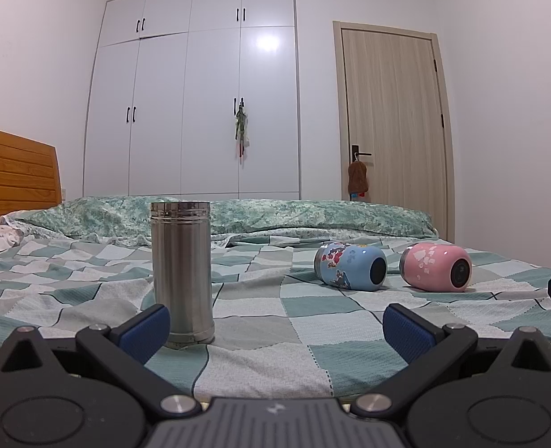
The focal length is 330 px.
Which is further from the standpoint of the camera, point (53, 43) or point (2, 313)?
point (53, 43)

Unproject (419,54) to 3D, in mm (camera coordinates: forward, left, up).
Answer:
(2238, -1139, 1348)

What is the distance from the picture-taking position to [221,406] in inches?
2.32

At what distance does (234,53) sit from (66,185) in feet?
5.155

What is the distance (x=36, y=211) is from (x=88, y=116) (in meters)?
1.487

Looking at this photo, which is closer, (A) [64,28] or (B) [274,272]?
(B) [274,272]

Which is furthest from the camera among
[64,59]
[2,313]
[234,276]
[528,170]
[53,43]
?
[64,59]

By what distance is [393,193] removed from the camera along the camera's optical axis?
2.283m

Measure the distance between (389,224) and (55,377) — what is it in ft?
3.875

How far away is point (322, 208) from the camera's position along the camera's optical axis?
46.54 inches

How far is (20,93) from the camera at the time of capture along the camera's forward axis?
1.464 meters

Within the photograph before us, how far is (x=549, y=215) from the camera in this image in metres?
1.295

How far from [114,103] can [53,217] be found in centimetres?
147.8

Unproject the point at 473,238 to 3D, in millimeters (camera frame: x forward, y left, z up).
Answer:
(2065, -1398, -103)

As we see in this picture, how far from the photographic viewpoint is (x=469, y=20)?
175.7cm

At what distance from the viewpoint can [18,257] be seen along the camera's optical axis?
2.461 feet

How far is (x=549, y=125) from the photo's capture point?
122.1 cm

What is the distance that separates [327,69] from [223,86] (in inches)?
30.32

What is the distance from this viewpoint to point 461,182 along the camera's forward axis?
2198 mm

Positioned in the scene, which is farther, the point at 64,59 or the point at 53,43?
the point at 64,59

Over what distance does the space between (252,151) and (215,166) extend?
0.281 meters

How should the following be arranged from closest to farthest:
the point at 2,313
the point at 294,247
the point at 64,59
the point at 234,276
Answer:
1. the point at 2,313
2. the point at 234,276
3. the point at 294,247
4. the point at 64,59

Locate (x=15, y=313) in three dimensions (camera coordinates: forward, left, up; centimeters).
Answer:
(32.2, 33.4, -11.4)
